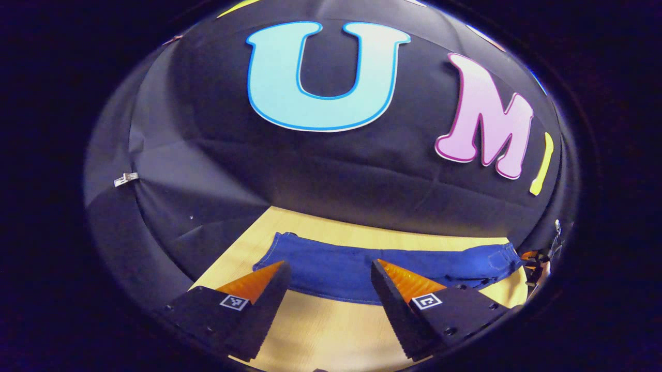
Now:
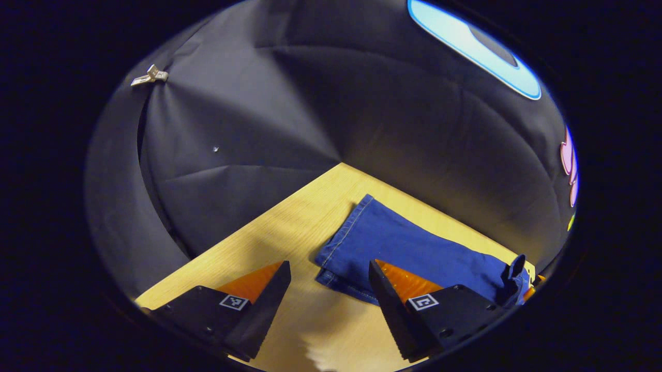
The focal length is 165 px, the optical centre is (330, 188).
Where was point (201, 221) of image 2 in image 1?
[200, 262]
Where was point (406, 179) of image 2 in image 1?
[310, 208]
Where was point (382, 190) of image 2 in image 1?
[297, 220]
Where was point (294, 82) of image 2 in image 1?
[219, 163]
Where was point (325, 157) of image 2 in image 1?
[259, 205]
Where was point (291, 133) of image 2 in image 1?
[231, 196]
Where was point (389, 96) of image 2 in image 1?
[269, 165]
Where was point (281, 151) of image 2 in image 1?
[230, 208]
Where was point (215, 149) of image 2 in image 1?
[191, 217]
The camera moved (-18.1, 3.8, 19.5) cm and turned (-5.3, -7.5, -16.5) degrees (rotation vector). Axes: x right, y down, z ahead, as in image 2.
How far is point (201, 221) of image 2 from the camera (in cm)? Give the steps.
Match in image 1: (200, 262)
Lens distortion: too large to triangulate
Depth by eye ≈ 31.6 cm
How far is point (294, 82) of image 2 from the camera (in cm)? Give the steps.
Match in image 1: (219, 163)
Lens distortion: too large to triangulate
Depth by eye ≈ 29.0 cm
